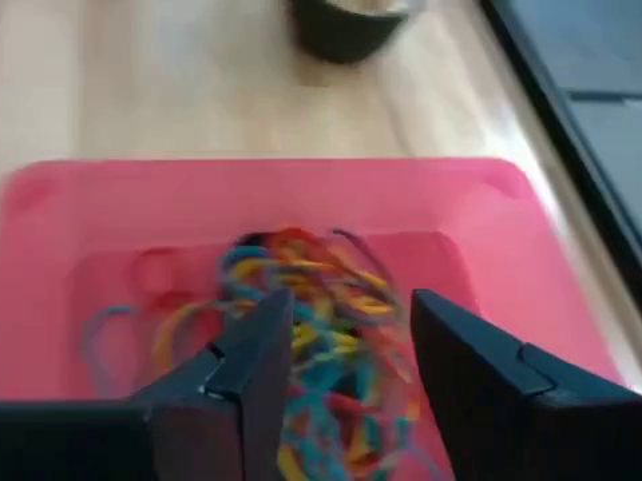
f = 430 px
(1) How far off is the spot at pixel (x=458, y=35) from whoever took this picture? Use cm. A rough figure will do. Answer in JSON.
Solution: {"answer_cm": 40}
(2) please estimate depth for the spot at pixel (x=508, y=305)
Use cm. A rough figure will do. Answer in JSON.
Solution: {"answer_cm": 25}
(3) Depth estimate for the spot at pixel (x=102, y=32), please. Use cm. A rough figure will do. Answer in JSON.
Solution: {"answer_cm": 30}
